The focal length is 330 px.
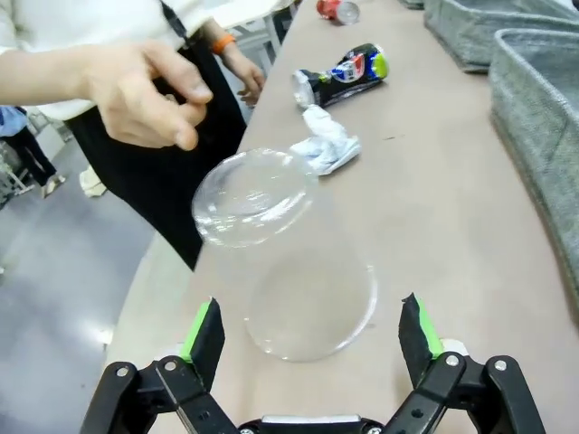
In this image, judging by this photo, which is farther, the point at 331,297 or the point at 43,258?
the point at 43,258

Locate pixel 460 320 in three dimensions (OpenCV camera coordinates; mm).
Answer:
(104, 61, 180)

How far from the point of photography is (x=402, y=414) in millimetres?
71

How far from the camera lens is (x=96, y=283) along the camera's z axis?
66.99 inches

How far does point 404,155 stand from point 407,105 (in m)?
0.089

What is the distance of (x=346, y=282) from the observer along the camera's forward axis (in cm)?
22.3

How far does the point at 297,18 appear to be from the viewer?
28.08 inches

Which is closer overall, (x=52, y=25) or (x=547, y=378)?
(x=547, y=378)

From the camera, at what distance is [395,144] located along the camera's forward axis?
0.301m

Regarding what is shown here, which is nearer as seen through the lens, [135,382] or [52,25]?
[135,382]

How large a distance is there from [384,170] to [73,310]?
2006 mm

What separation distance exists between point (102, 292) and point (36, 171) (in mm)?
2230

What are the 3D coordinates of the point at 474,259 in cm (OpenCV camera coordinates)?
(12.6, 2.5, 20.2)

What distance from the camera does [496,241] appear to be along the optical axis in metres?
0.205

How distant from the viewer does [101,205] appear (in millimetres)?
2255

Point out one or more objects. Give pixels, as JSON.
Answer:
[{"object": "cup", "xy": [280, 244]}]

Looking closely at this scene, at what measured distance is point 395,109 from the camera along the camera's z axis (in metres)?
0.338

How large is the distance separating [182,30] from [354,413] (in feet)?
1.798
